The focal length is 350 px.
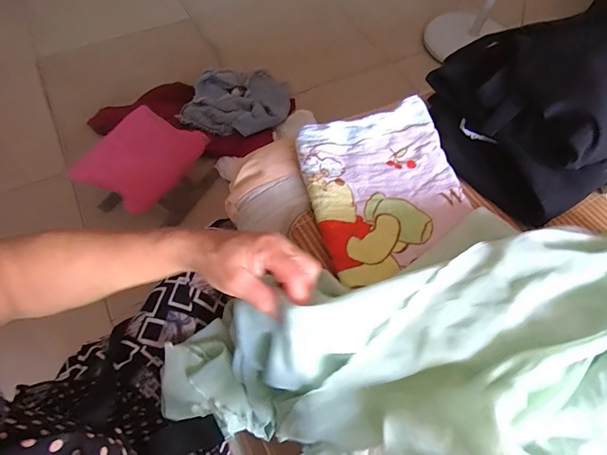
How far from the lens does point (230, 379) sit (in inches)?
16.98

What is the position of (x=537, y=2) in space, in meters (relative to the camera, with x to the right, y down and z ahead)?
(0.855, -0.823, 1.304)

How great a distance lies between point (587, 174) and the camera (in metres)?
0.456

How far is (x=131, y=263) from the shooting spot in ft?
1.041

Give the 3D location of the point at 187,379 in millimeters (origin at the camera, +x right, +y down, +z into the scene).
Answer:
(-135, 175, 409)

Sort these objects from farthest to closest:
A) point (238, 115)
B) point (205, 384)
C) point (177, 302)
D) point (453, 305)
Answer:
point (238, 115)
point (177, 302)
point (205, 384)
point (453, 305)

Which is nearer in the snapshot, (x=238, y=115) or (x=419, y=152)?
(x=419, y=152)

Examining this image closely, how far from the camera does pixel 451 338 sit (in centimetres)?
30.5

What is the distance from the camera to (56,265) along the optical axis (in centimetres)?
30.6

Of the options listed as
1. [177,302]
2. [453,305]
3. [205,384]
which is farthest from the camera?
[177,302]

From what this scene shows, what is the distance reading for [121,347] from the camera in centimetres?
43.9

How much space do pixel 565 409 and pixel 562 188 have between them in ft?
0.914

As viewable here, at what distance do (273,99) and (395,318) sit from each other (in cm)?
105.2

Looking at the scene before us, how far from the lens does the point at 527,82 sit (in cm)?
46.0

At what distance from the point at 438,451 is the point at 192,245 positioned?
248 millimetres

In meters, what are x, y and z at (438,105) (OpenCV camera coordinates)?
(0.212, -0.192, 0.559)

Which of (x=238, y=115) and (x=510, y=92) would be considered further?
(x=238, y=115)

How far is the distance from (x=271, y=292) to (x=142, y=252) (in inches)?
4.81

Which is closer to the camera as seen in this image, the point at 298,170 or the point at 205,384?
the point at 205,384

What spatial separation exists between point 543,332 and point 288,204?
0.312 metres

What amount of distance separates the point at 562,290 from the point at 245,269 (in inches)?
11.94

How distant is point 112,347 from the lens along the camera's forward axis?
0.438m

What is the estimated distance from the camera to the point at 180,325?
18.09 inches
